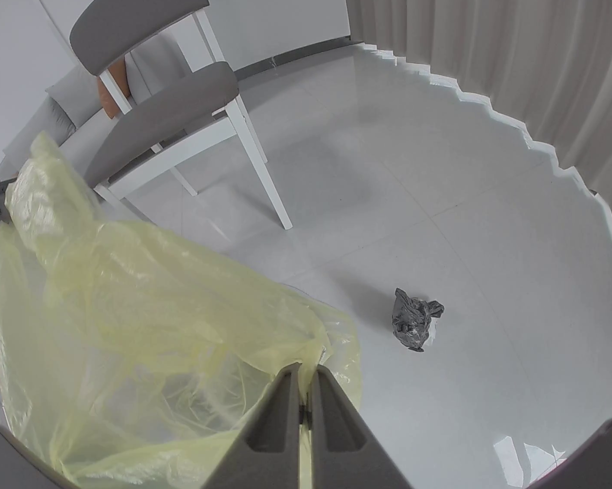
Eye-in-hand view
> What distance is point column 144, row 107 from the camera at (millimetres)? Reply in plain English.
Along the camera's viewing axis, point column 144, row 107 is 461 mm out.
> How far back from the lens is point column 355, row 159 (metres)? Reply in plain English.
Relative to the camera, point column 355, row 159 sits at a depth of 0.795 m.
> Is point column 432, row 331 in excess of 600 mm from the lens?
no
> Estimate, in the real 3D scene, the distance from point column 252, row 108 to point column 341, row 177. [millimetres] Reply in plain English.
The estimated distance from point column 341, row 177 to point column 252, row 108 is 842 mm.
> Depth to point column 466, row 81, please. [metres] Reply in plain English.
Measured from the camera, point column 466, row 81 is 0.828 m away.
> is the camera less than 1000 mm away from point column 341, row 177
yes
